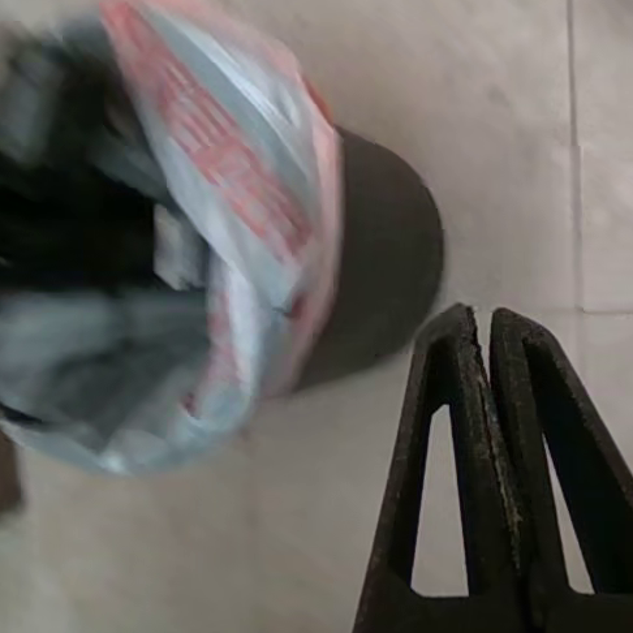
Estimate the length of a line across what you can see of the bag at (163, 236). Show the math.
Actual size ≈ 26.2 cm
Opposite edges: (56, 454), (263, 37)
Size in pixels = √((263 - 56)² + (454 - 37)²) = 466 px
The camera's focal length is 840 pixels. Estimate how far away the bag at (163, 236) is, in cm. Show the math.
Depth = focal length × actual size / size in pixels = 840 × 26.2 / 466 = 47.2 cm
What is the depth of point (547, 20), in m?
0.600
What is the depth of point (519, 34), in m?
0.610
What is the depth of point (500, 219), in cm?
63.4
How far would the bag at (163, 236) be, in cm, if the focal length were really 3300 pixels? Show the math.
Depth = focal length × actual size / size in pixels = 3300 × 26.2 / 466 = 185.5 cm
